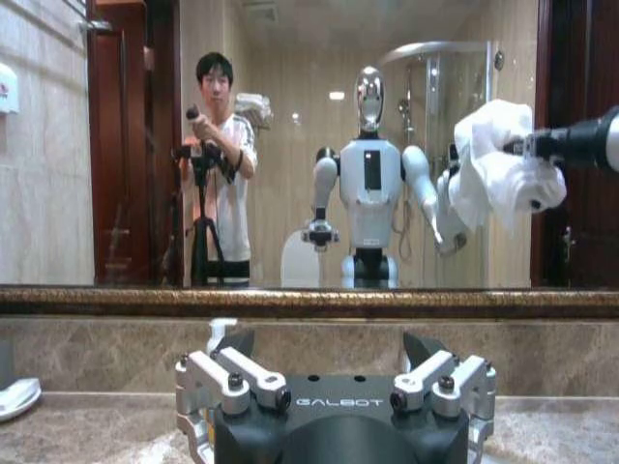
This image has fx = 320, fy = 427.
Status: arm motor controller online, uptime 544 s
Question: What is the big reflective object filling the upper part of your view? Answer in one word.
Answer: Mirror

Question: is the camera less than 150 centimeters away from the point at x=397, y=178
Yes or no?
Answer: yes

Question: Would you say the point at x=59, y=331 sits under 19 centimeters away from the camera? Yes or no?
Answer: no

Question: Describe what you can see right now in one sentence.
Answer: A black and silver gripper is over a marble counter in a bathroom, and the mirror behind it reflects a humanoid robot and a person standing by a tripod.

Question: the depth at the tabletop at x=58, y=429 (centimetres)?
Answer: 30.1

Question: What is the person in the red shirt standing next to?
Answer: The person's shirt is white, not red, and they are standing by a tripod.

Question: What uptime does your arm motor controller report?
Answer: 544 s

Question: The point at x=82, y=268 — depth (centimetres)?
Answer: 121.8

